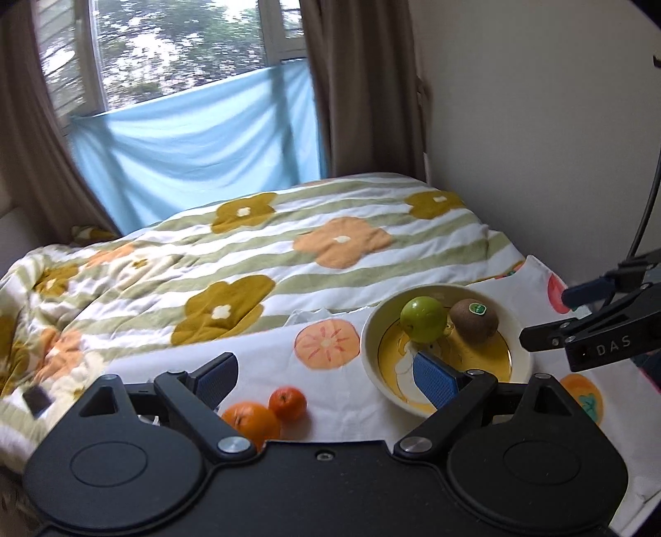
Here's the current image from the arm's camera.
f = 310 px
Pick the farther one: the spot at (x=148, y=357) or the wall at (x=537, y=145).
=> The wall at (x=537, y=145)
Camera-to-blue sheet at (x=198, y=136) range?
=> 132.8 centimetres
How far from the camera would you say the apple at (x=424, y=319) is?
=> 33.4 centimetres
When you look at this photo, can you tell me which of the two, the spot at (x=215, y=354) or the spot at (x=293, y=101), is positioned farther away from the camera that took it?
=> The spot at (x=293, y=101)
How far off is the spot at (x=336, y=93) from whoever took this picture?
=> 120.7 centimetres
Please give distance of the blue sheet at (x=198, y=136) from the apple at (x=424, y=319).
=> 147.4 centimetres
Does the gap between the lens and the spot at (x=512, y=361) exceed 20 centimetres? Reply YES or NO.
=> YES
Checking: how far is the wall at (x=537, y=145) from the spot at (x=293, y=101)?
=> 115.2 centimetres
